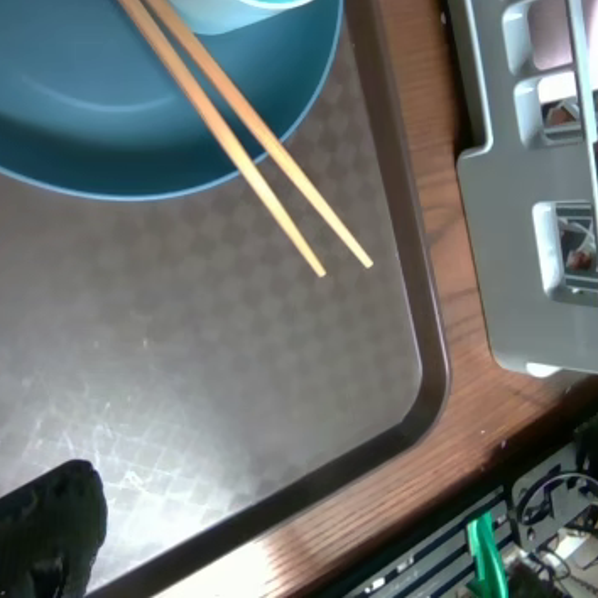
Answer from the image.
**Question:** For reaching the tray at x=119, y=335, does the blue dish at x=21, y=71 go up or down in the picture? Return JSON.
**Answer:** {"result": "down"}

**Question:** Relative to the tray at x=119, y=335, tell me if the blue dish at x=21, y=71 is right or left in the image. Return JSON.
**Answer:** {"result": "left"}

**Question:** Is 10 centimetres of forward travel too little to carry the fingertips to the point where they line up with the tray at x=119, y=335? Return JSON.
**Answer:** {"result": true}

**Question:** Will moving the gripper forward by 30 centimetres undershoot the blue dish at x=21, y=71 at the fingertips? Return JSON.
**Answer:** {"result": false}

